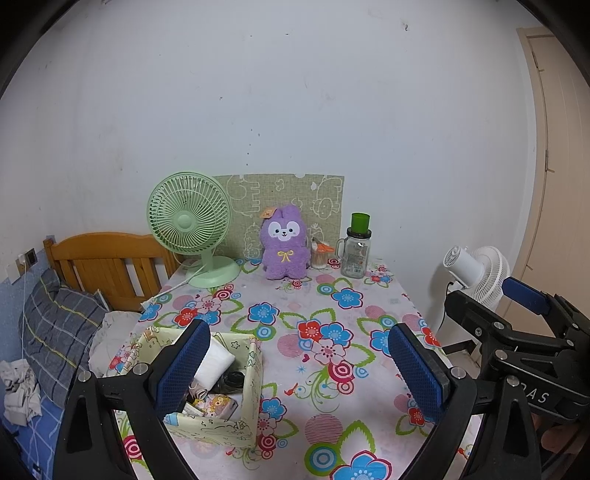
Counting the desk fan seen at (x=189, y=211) and the plush toy, how many lie further right in the image than the plush toy: one or none?
a: one
b: none
b
Drawing a vertical divider line midway between the plush toy and the desk fan, which side of it is the desk fan on, right or left?
a: left
b: right
a
